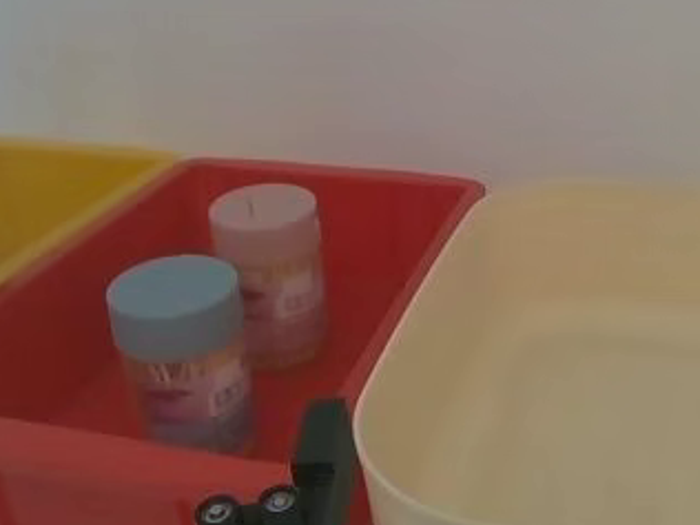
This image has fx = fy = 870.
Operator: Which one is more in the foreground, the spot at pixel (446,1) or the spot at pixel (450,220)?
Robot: spot at pixel (450,220)
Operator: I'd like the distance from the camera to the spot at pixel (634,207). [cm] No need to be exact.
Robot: 42
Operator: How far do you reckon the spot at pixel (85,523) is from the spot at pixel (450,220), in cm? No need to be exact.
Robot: 19
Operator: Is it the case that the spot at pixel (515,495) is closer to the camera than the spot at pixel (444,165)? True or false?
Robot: true
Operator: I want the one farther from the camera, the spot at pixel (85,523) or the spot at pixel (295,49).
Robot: spot at pixel (295,49)
